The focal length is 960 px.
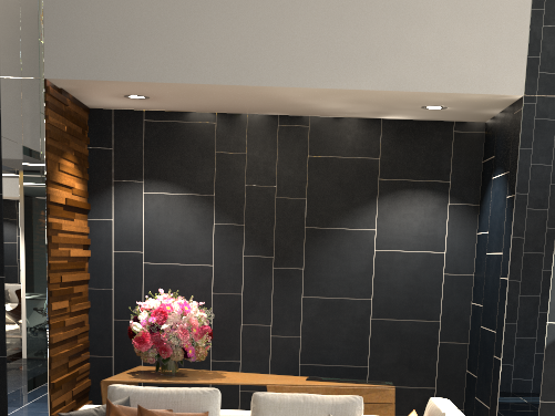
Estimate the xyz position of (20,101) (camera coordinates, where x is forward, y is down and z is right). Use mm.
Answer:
(6841, -686, -1731)

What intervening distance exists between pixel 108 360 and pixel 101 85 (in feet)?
7.55

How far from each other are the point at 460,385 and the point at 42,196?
3.70m

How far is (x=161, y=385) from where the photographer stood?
8017mm

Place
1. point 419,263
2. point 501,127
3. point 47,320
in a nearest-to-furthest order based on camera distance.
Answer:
point 47,320 < point 501,127 < point 419,263

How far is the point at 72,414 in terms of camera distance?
216 inches

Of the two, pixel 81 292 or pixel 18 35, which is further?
pixel 81 292

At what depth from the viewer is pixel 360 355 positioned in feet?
26.2

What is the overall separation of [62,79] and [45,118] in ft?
0.93

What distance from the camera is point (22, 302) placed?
6776 mm

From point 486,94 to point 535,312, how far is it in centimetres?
150

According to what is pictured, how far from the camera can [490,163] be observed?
7.73m

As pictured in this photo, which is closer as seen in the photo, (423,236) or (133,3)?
(133,3)

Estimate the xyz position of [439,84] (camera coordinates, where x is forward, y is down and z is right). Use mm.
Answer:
(6792, -787, 1079)

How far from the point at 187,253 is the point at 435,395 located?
7.85 feet

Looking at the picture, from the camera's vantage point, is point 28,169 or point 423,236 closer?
point 28,169

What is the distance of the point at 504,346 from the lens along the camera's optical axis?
22.0 feet

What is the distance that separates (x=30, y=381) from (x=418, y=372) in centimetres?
320

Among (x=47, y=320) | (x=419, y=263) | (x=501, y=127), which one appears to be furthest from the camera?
(x=419, y=263)

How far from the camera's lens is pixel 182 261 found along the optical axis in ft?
26.4

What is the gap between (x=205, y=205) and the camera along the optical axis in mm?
8081

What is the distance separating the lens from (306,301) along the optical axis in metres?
8.02

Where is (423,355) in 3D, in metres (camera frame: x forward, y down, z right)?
(7.99, 1.21, 1.23)
